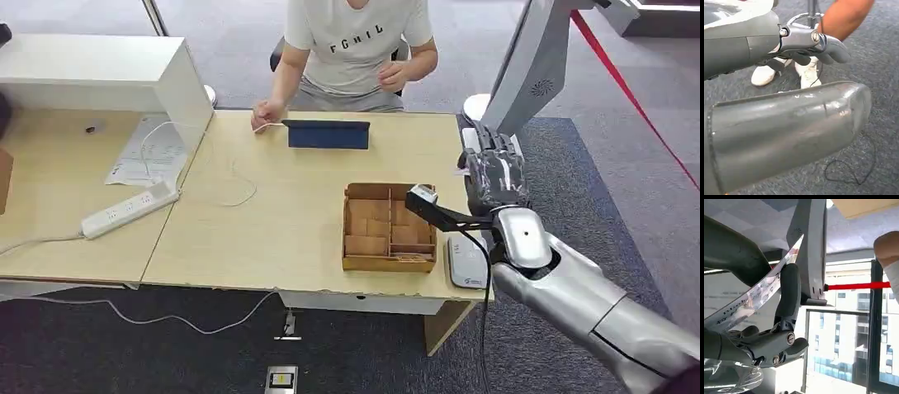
> Is the point at x=813, y=339 nearer the camera than the point at x=772, y=212, or is it the reverse? Answer in JSON.
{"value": "point at x=772, y=212"}
> So how far away from us is the point at x=726, y=208 in this picture in meters? Answer in JSON.
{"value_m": 1.88}
> Distance of the point at x=745, y=222 from the lens in meters? Answer in JSON.
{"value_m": 2.19}
> Tell me the distance from the camera to the point at x=734, y=285. Give it in meters. Answer in JSON.
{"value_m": 3.78}
> Camera distance of the point at x=813, y=288 in meters? Answer in JSON.
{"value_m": 1.27}
